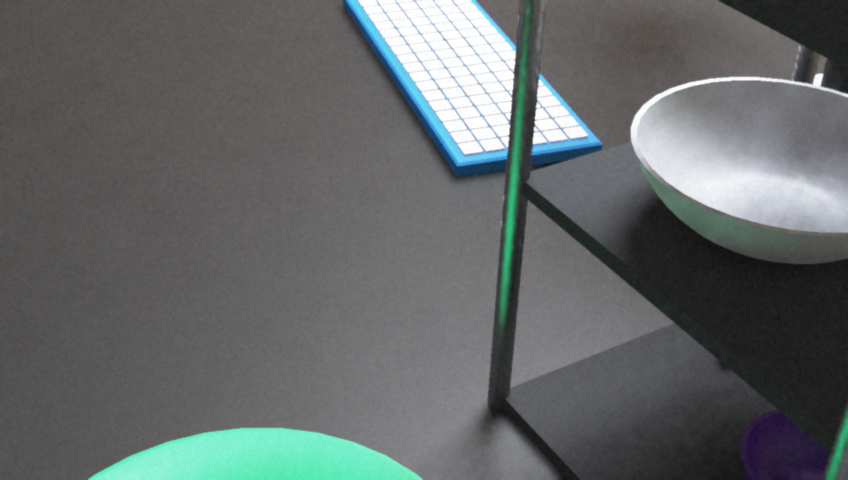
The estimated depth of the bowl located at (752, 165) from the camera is 65 centimetres.
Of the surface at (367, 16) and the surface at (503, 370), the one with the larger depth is the surface at (367, 16).
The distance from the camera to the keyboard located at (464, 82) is 106 centimetres.
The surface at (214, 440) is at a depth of 68 centimetres.
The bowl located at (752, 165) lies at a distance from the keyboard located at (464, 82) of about 45 centimetres.
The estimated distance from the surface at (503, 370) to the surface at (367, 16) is 57 centimetres.
